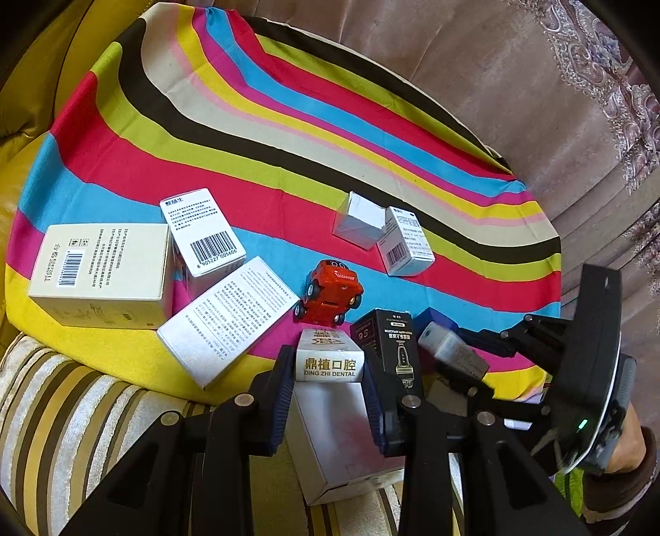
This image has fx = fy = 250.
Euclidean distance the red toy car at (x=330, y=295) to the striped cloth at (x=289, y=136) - 27 cm.
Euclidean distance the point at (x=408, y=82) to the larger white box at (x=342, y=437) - 64 cm.
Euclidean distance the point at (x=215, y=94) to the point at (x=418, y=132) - 45 cm.
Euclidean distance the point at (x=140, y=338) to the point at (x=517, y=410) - 26 cm.
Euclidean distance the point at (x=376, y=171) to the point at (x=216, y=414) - 40 cm.
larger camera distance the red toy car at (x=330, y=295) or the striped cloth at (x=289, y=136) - The striped cloth.
